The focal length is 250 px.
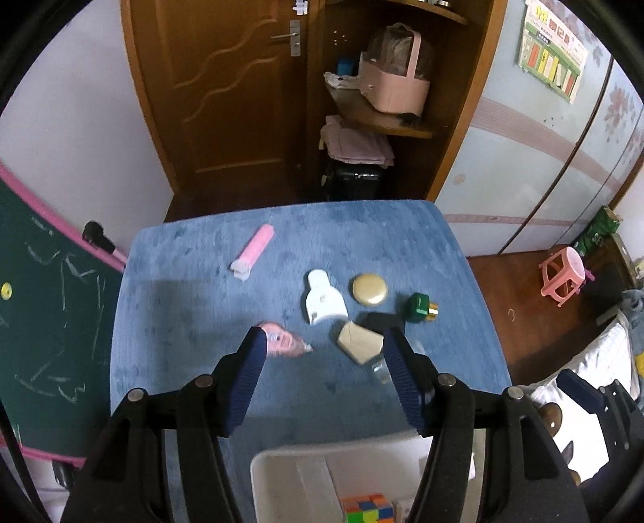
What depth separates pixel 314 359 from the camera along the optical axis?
0.313 m

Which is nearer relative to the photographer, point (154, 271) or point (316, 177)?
point (154, 271)

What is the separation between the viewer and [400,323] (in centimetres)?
32.6

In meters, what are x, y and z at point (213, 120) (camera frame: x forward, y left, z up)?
(0.972, 0.535, 0.729)

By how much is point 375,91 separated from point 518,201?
805 millimetres

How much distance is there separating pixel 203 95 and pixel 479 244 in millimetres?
1576

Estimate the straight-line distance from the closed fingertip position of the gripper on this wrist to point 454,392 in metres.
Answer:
0.078

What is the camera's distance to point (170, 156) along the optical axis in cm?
107.6

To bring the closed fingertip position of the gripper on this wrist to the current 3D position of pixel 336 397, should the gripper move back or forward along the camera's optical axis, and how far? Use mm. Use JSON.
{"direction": "forward", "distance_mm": 157}

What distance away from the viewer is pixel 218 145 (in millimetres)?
1101

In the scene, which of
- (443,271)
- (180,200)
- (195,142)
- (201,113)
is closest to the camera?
(443,271)

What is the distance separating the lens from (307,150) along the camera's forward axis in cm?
120.4

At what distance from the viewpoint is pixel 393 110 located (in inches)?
25.31

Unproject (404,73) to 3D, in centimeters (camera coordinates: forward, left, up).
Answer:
(53.3, -24.2, 58.1)

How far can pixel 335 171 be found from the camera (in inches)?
37.72

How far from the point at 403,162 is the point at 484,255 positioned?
0.812 m

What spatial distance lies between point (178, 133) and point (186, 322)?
114.6 centimetres

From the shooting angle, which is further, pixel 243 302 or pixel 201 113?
pixel 201 113

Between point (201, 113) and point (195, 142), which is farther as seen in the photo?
point (195, 142)

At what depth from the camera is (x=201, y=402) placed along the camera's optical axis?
0.061 metres

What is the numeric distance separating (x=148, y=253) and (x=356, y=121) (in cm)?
62.9

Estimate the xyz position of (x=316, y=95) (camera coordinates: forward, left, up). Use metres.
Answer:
(0.939, 0.031, 0.796)

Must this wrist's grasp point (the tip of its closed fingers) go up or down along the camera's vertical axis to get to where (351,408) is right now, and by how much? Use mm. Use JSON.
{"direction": "down", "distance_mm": 144}

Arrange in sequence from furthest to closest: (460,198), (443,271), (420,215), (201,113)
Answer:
(201,113)
(460,198)
(420,215)
(443,271)

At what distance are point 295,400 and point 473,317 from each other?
0.305m

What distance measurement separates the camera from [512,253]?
1.280m

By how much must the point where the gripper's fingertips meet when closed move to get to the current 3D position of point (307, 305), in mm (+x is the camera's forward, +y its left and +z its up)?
(205, 20, -15)
